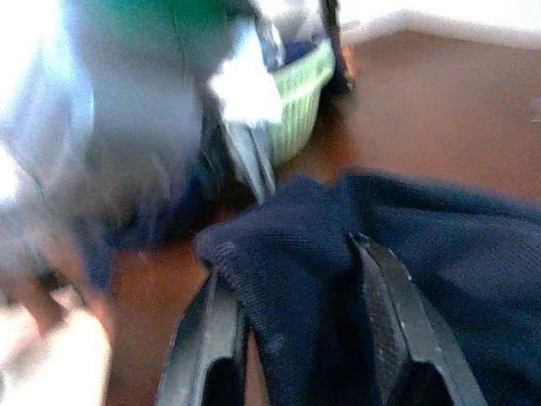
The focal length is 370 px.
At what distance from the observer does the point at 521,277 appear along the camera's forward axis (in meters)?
0.09

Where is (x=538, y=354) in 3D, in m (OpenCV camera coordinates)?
(0.063, 0.035, 0.087)

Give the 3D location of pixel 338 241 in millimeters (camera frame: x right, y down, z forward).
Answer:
(17, 10, 94)

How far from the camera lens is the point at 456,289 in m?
0.10

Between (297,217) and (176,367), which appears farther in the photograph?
(297,217)

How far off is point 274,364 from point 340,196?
0.176 ft

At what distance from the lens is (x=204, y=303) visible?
0.07 m

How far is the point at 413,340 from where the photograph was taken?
0.224 ft

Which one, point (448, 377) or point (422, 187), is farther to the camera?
point (422, 187)

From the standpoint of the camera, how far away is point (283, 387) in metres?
0.08

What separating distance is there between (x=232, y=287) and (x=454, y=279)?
0.200ft

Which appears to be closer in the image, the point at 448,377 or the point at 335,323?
the point at 448,377

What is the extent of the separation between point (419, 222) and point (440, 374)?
0.05m

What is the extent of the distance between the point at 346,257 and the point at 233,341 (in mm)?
38

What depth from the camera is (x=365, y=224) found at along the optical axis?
112mm

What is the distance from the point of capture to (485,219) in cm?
10.2

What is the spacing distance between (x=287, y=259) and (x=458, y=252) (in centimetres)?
4.8

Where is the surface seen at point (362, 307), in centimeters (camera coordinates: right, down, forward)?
(2.1, 2.4, 8.6)

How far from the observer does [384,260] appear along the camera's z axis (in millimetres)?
87

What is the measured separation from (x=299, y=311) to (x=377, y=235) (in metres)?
0.04

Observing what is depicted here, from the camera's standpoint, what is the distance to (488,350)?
0.09 metres
